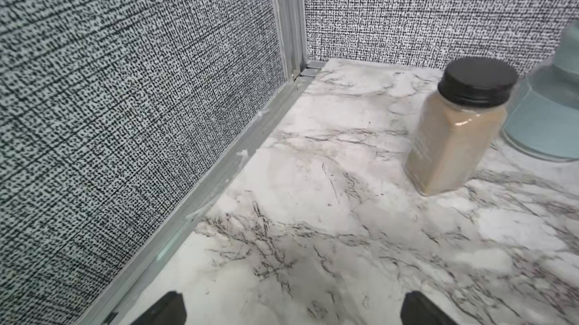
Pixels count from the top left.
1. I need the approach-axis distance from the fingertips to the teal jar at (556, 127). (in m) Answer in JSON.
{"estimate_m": 0.134}
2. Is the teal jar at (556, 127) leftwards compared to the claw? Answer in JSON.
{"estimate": false}
